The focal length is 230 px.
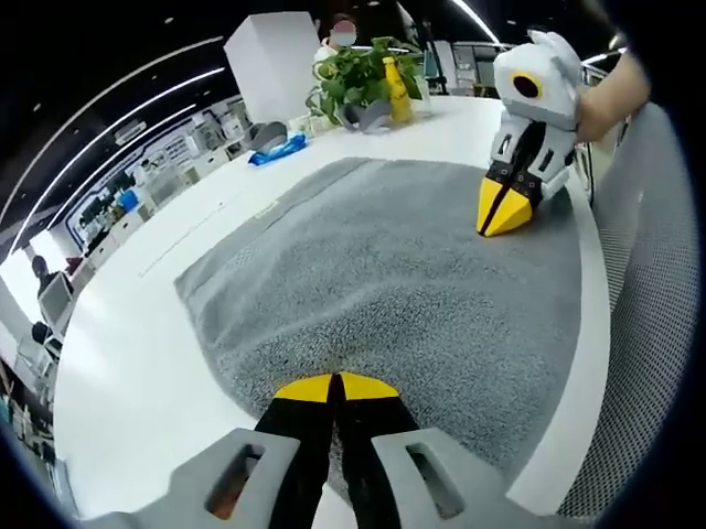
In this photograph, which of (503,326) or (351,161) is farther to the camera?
(351,161)

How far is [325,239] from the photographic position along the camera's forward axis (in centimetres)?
21.7

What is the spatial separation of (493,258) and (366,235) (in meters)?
0.111

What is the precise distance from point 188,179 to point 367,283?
9.118 feet

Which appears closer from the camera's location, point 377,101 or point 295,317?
point 295,317

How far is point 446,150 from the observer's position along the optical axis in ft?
1.106

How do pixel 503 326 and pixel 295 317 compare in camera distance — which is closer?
pixel 503 326

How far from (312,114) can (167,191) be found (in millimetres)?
2327

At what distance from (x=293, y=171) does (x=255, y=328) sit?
362mm

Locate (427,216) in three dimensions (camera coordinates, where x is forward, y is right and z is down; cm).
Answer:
(20.6, 7.8, -4.8)

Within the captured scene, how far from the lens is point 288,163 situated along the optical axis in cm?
49.4

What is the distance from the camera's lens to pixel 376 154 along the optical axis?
1.252 ft

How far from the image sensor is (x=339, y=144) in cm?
50.4

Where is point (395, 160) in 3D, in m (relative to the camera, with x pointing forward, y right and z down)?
(0.336, 0.081, -0.171)

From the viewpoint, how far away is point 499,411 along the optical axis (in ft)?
0.266

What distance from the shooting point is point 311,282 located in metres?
0.181

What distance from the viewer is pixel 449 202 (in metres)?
0.215
